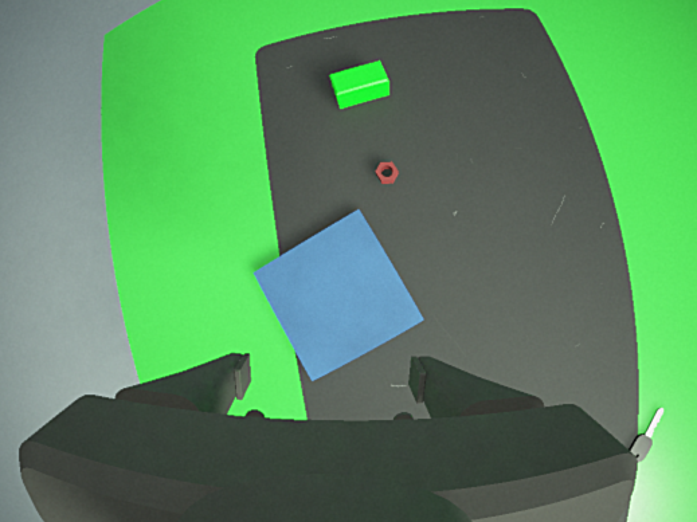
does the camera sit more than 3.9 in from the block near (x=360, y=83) yep
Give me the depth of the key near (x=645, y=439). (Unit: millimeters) That's 192 mm.
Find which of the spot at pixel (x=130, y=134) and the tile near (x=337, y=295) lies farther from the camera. Looks like the spot at pixel (x=130, y=134).
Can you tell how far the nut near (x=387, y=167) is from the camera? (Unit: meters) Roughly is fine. Approximately 0.23 m.
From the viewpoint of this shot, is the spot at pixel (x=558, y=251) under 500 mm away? yep
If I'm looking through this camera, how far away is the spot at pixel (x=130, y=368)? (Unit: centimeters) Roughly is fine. Roughly 108 cm from the viewpoint.
